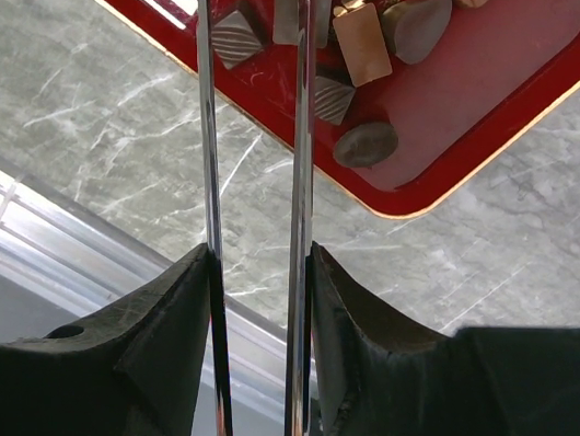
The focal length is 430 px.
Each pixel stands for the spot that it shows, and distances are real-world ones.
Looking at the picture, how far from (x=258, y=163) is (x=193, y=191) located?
49mm

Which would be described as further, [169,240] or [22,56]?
[169,240]

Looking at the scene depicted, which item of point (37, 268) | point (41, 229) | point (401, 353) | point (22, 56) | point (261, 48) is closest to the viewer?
point (401, 353)

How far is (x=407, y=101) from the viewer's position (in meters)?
0.24

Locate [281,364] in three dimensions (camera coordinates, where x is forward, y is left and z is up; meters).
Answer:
(0.375, 0.007, -0.125)

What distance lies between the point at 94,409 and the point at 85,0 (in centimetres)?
23.1

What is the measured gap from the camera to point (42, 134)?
0.865 ft

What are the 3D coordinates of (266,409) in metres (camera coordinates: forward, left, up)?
(0.408, 0.022, -0.178)

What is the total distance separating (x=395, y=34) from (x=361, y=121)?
5.7 cm

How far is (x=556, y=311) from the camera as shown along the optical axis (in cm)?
33.2

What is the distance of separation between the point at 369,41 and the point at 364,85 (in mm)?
32

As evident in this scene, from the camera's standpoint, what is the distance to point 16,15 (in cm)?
22.5

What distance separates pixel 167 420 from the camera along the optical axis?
0.09m

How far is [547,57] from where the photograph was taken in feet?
0.75

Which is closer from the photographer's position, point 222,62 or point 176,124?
point 222,62

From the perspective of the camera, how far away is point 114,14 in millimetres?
207

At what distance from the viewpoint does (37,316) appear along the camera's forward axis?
35.0 cm

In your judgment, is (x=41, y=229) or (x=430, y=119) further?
(x=41, y=229)

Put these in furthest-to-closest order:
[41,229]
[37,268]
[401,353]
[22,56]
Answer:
[37,268] > [41,229] > [22,56] > [401,353]

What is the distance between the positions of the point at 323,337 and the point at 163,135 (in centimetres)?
19.8

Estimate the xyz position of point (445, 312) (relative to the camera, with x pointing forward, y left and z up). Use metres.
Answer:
(0.336, -0.119, -0.072)

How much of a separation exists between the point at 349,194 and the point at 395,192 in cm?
3.4

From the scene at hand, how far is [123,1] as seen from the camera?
0.21 metres
